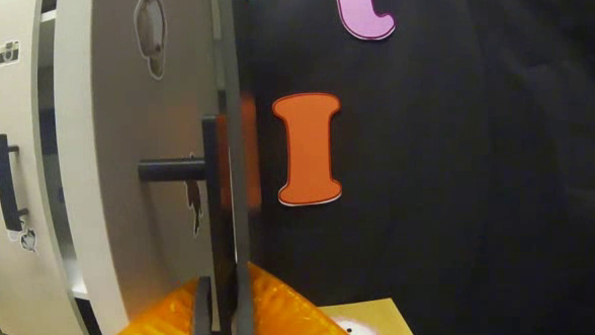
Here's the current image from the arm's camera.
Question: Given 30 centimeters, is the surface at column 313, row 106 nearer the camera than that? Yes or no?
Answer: No

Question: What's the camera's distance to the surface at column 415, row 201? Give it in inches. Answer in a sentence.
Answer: Measured from the camera, the surface at column 415, row 201 is 26.1 inches away.

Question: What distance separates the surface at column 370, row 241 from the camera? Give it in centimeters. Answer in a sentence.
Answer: The depth of the surface at column 370, row 241 is 65.7 centimeters.

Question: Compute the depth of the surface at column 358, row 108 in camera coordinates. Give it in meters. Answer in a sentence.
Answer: From where the picture was taken, the surface at column 358, row 108 is about 0.611 meters away.

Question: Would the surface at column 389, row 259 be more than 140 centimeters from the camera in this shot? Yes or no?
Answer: No

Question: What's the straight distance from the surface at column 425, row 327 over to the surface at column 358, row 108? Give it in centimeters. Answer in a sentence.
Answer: Measured point to point, the surface at column 425, row 327 and the surface at column 358, row 108 are 67.6 centimeters apart.

